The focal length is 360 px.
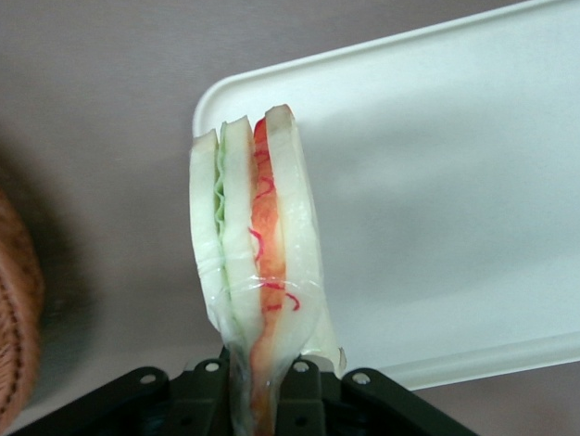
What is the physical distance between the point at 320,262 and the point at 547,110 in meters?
0.20

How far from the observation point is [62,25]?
22.3cm

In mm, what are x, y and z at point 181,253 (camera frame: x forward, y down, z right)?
(270, 27, -82)

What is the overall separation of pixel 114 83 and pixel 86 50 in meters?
0.02

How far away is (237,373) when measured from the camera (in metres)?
0.12

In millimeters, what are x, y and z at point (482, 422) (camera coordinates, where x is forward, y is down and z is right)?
(320, 186, 175)

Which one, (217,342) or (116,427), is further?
(217,342)

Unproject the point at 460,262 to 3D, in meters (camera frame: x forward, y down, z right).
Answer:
(0.267, 0.034, 0.129)

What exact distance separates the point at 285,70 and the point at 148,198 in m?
0.13

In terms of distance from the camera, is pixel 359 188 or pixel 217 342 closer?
pixel 359 188

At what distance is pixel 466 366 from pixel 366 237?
5.77 inches

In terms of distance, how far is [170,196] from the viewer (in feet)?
0.84

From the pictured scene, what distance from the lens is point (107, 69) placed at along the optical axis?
230mm

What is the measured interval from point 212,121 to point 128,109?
0.06 metres

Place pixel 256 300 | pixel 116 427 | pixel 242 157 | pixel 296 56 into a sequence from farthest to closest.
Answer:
pixel 296 56 → pixel 242 157 → pixel 256 300 → pixel 116 427

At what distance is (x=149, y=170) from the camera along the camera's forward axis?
0.25 m

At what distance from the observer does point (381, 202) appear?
0.25 meters

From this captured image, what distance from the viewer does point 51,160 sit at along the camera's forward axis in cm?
24.8

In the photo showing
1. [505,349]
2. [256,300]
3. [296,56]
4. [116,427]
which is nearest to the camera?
[116,427]

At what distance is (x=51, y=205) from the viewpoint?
258mm

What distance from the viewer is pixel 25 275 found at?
223 mm

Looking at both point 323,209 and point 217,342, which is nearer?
point 323,209

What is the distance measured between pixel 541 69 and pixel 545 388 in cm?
26.3
